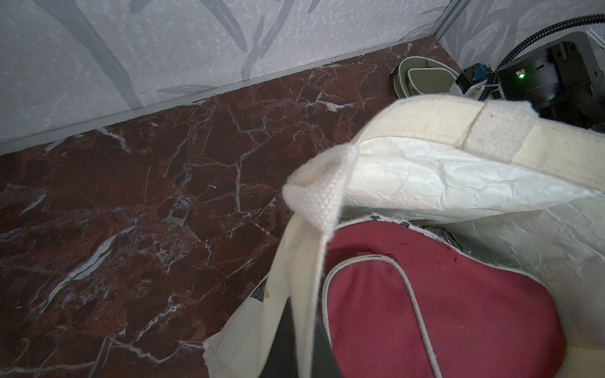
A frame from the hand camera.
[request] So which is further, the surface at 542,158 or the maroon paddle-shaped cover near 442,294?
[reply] maroon paddle-shaped cover near 442,294
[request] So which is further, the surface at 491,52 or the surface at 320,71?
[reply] surface at 491,52
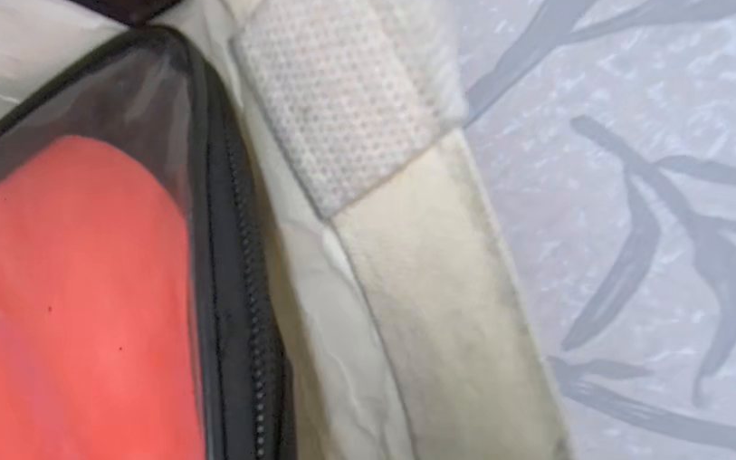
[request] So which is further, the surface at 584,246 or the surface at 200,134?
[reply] surface at 584,246
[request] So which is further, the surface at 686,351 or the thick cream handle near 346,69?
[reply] surface at 686,351
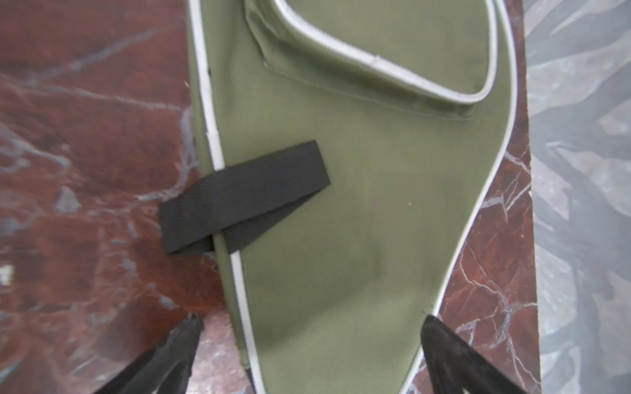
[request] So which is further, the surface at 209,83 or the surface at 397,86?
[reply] surface at 397,86
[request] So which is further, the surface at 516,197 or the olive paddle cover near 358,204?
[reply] surface at 516,197
